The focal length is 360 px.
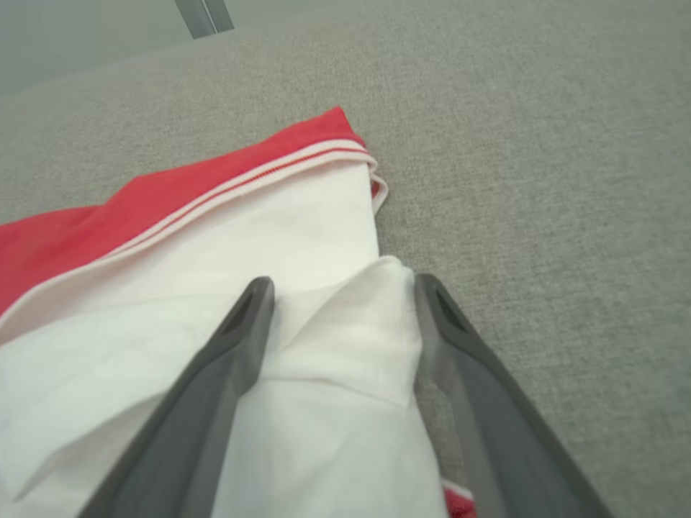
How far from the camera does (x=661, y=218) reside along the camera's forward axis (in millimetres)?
121

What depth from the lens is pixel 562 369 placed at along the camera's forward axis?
102 millimetres

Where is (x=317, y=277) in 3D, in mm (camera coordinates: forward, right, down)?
(113, -9, 6)

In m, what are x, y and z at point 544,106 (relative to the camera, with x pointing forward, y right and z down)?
(0.159, 0.089, -0.068)

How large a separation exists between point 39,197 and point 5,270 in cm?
6.0

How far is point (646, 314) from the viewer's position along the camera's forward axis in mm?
106

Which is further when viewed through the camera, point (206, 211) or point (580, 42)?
point (580, 42)

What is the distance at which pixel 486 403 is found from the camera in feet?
0.23

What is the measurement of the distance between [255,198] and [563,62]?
168 mm

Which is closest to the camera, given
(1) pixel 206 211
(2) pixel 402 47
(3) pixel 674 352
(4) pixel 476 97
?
(3) pixel 674 352

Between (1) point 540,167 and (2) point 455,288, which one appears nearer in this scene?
(2) point 455,288

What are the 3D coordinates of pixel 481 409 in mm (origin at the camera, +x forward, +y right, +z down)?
(69, 26, 29)

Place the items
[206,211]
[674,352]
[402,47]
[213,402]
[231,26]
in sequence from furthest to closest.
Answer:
[231,26] → [402,47] → [206,211] → [674,352] → [213,402]

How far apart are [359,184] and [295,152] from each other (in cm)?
2.8

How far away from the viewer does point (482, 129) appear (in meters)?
0.16

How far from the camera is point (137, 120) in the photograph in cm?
20.9

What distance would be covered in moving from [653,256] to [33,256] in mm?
232

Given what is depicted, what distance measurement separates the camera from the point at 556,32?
0.640 feet

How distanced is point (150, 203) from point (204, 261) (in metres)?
0.05

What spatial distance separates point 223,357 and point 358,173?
7.9 cm

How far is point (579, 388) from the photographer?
9.9cm

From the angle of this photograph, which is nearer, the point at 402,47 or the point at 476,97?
the point at 476,97

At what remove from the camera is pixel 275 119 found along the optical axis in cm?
18.4
